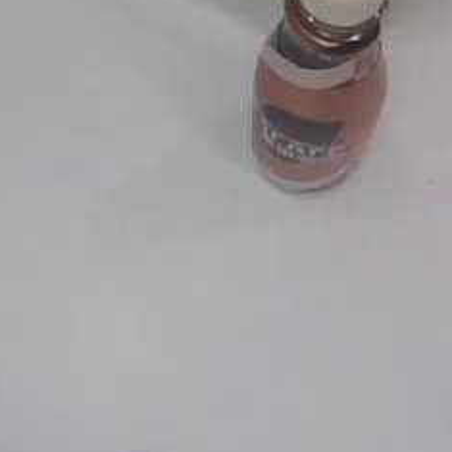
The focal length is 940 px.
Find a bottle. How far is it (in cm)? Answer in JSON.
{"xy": [320, 79], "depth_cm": 36.6}
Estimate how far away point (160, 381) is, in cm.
44.5
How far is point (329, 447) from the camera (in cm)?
44.6
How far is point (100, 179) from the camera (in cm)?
46.4
